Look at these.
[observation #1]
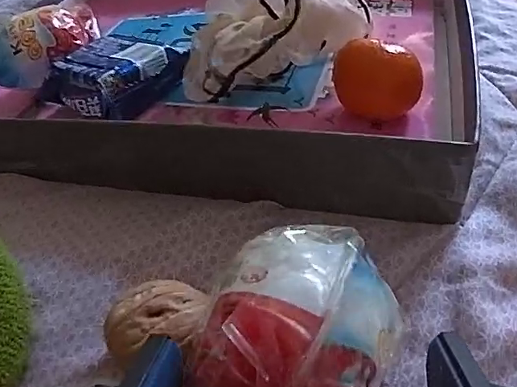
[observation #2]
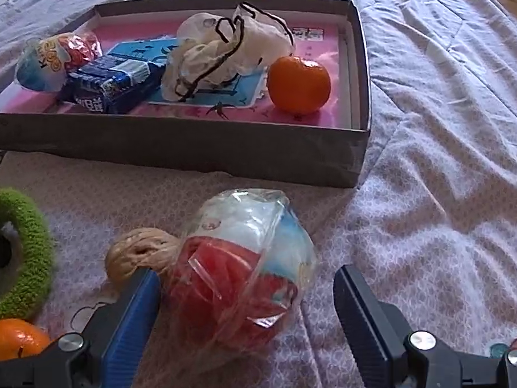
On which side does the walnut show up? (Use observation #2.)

left

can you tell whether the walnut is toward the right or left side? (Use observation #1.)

left

